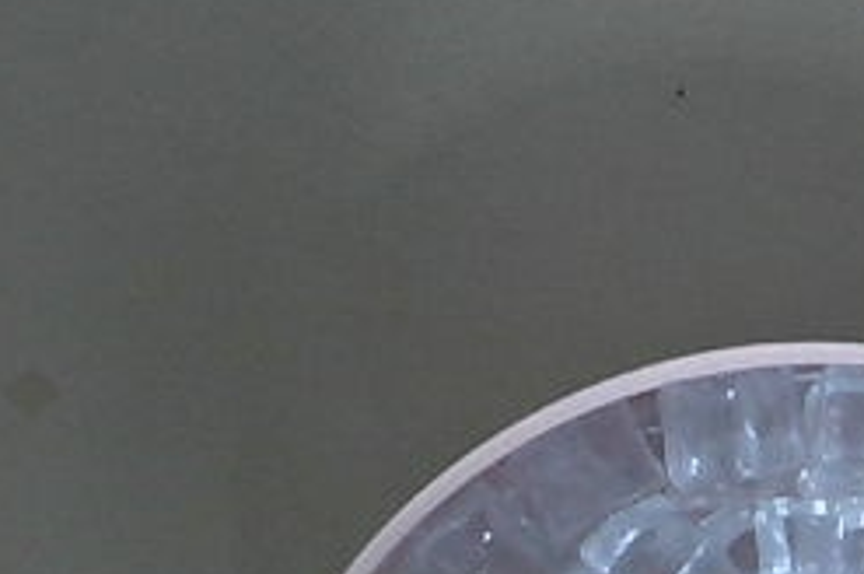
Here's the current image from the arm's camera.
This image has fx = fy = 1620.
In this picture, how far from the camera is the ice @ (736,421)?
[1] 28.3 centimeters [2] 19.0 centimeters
1
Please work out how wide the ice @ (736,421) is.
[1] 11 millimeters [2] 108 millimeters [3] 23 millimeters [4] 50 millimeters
3
